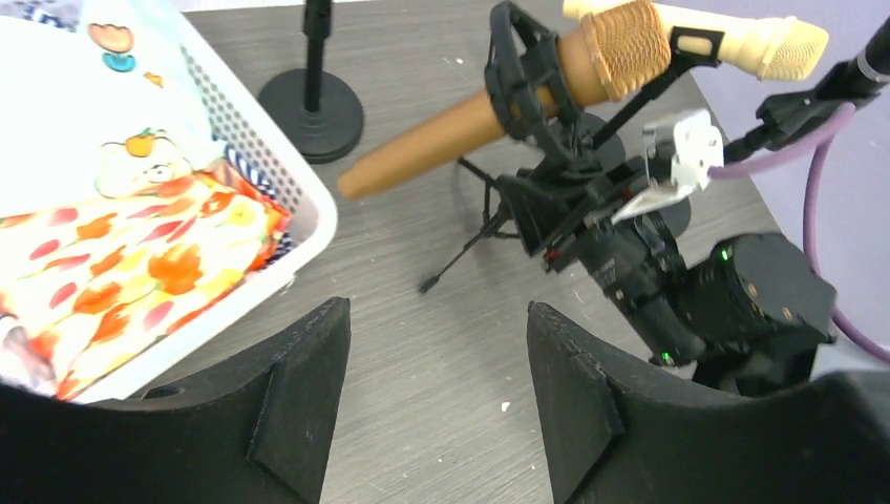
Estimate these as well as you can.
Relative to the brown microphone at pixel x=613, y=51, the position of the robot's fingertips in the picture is lower.
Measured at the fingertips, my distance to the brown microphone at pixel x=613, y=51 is 0.17m.
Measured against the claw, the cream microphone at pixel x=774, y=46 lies right.
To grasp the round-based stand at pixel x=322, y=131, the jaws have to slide left.
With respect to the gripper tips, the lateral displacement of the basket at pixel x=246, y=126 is 0.16m left.
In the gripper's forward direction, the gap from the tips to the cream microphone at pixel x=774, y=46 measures 0.28m.
